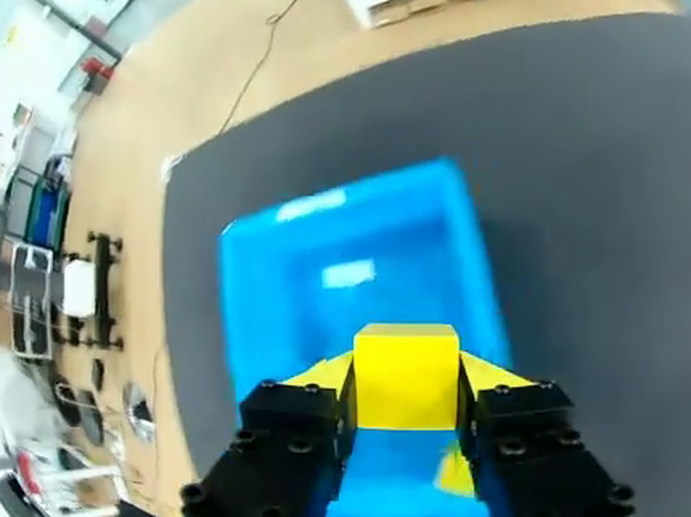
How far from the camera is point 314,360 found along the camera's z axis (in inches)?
10.58

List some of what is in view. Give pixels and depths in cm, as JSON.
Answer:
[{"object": "held cube", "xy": [405, 378], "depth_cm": 11.1}]

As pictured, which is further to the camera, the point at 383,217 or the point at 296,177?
the point at 296,177

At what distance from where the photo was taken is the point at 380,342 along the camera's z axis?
0.375ft

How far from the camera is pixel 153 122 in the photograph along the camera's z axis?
173.8 cm

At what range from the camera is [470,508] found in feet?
0.611

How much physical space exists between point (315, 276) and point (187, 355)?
181 millimetres

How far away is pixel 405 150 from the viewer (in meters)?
0.263

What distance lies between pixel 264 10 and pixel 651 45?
6.522ft

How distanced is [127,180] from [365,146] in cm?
205.5

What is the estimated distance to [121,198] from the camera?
5.753 feet

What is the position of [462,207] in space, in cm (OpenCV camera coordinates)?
(6.2, -2.7, 17.2)

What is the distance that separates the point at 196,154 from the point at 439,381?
0.380 m

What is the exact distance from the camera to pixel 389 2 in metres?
1.137

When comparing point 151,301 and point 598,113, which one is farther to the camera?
point 151,301

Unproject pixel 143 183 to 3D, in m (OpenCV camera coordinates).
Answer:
(-1.168, -0.384, 1.650)

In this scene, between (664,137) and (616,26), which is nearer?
(664,137)

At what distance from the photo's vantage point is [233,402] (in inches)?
11.60
